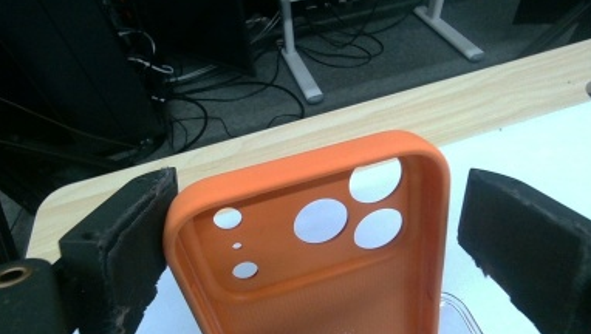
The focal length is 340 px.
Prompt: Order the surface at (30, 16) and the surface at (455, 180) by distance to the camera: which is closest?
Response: surface at (455, 180)

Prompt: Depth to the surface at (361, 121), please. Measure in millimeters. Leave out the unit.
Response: 332

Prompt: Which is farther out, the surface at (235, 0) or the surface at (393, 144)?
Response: surface at (235, 0)

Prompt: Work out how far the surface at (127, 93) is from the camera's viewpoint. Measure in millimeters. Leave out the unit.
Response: 1052

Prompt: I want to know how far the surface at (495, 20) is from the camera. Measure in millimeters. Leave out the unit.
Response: 1602

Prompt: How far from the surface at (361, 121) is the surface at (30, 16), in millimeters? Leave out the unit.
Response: 916

